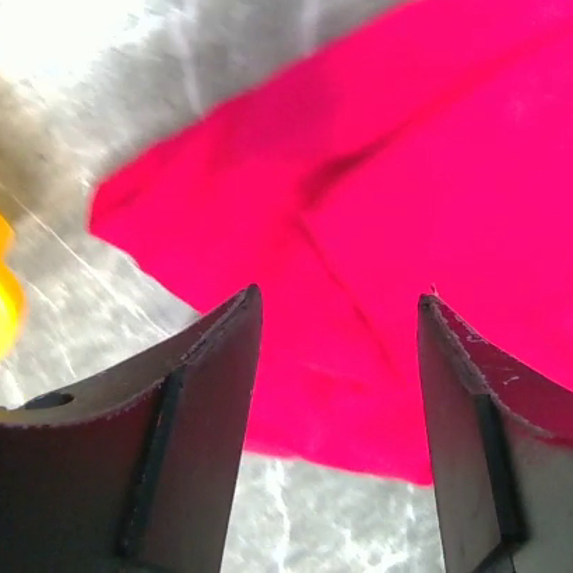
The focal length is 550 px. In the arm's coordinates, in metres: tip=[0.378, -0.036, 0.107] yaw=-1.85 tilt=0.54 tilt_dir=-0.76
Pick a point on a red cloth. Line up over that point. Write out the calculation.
Red cloth: pixel (562, 143)
Where the gripper would land: (293, 205)
Gap right in the image ≈ 0.121 m
Gap up in the image ≈ 0.019 m
Image right, in the arm's axes = (cos(yaw), sin(yaw)) = (cos(-1.85), sin(-1.85)) = (-0.276, -0.961)
Image up, in the arm's axes = (-sin(yaw), cos(yaw)) = (0.961, -0.276)
Move = gap right × image right + gap up × image up = 0.121 × (-0.276, -0.961) + 0.019 × (0.961, -0.276) = (-0.015, -0.122) m
New position = tip + move = (0.378, -0.036) + (-0.015, -0.122) = (0.363, -0.158) m
Length of the move = √((-0.015)² + (-0.122)²) = 0.123 m
Lined up already (within 0.02 m)? 0.123 ≥ 0.02, so no
